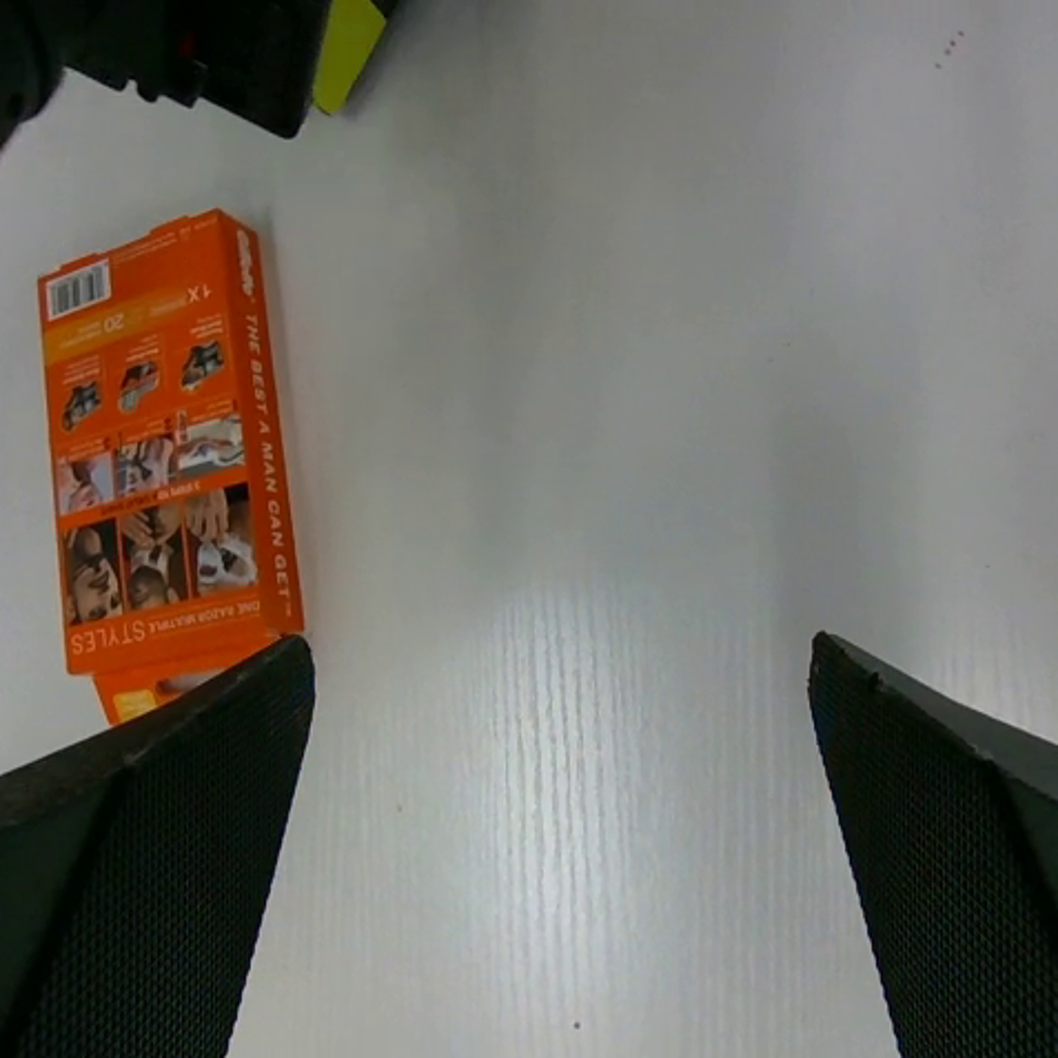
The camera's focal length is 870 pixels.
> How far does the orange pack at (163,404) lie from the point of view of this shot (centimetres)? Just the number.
34.4
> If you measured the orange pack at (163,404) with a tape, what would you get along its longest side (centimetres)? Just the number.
17.9
